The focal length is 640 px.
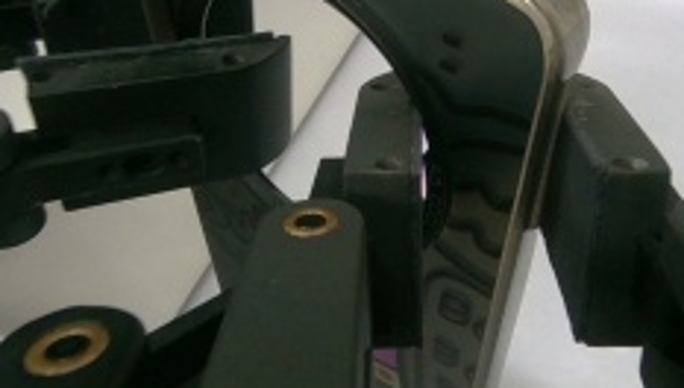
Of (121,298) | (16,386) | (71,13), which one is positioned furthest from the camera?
(121,298)

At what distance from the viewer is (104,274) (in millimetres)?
255

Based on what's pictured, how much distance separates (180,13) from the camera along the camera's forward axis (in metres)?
0.11

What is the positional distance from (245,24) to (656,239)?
0.08m

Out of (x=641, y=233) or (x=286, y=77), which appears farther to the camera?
(x=286, y=77)

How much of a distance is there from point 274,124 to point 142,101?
0.02m

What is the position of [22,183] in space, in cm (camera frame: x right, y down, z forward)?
(-4.2, -0.2, 9.2)

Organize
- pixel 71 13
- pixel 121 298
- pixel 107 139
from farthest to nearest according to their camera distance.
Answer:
pixel 121 298, pixel 71 13, pixel 107 139

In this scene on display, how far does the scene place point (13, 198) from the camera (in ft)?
0.31

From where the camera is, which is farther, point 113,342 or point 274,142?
point 274,142

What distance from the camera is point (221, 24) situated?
10.9cm

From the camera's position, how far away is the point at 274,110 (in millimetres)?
103

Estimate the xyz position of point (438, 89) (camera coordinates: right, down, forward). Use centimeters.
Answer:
(1.2, -1.3, 7.6)

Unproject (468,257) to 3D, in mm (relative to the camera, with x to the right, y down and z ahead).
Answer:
(19, 9, 94)

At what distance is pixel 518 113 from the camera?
71 mm

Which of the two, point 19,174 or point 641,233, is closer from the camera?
point 641,233

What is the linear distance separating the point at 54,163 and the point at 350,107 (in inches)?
8.37

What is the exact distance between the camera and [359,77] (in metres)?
0.31

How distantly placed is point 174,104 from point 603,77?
7.79 inches

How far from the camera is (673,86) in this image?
223 mm

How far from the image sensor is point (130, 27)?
0.403ft

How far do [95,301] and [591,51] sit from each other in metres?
0.22

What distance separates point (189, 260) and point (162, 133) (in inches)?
7.82
